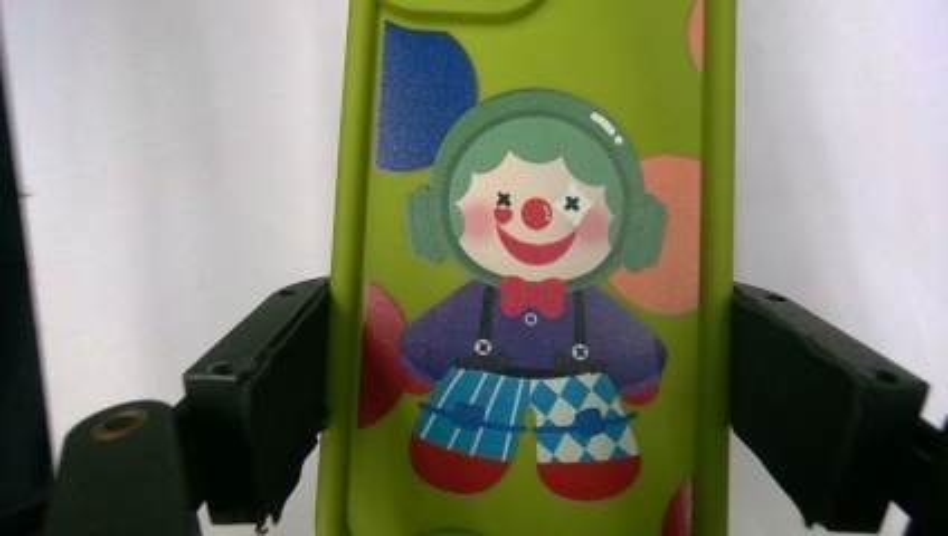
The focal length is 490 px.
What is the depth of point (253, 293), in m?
0.158
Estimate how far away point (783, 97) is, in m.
0.162
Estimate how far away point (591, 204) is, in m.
0.080
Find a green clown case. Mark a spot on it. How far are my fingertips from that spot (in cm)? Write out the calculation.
Where the fingertips would meet: at (513, 296), depth ≈ 11.2 cm
Green clown case: at (531, 284), depth ≈ 8.0 cm
Forward = object depth − fingertip depth = 8.0 − 11.2 = -3.2 cm
Right of the fingertips ≈ 0.0 cm
Down from the fingertips ≈ -0.4 cm
Straight-line distance = √(forward² + right² + down²) = √((-3.2)² + 0.0² + (-0.4)²) = 3.2 cm
